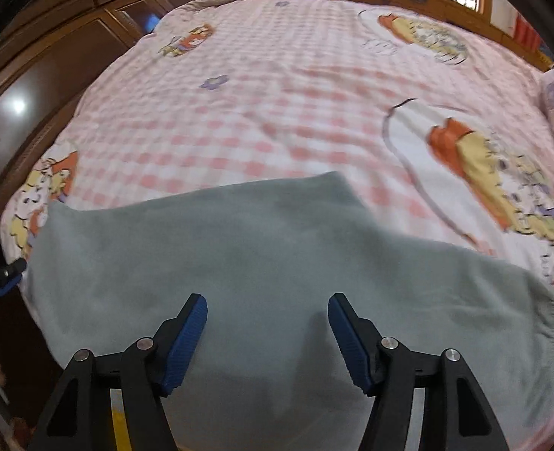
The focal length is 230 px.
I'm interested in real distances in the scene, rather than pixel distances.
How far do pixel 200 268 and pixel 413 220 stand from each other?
17.0 cm

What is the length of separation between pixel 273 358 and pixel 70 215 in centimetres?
29.4

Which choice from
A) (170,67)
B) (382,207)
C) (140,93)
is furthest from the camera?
(170,67)

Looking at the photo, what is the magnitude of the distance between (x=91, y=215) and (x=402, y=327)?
30.2 cm

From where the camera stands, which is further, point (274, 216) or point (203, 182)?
point (203, 182)

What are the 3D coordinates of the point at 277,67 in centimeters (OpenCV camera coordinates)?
(0.3, -27.3, 33.6)

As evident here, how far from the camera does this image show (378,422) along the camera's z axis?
0.040 meters

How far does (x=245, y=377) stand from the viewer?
11.8 centimetres

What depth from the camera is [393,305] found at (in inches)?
5.07

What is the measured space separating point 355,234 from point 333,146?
105mm

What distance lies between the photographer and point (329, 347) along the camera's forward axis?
0.406ft

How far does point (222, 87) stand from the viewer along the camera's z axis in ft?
1.043

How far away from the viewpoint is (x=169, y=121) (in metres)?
0.281

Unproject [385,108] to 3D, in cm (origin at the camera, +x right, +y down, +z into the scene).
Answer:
(14.3, -15.7, 25.7)

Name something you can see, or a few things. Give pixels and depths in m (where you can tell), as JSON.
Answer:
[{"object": "elastic waistband", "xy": [547, 316]}, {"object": "pink checked sheet", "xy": [268, 108], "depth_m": 0.270}, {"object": "grey pants", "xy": [268, 271], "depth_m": 0.150}]

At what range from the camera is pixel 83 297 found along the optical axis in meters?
0.154

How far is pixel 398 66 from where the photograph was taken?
13.03 inches

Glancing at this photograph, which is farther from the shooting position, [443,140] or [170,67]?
[170,67]
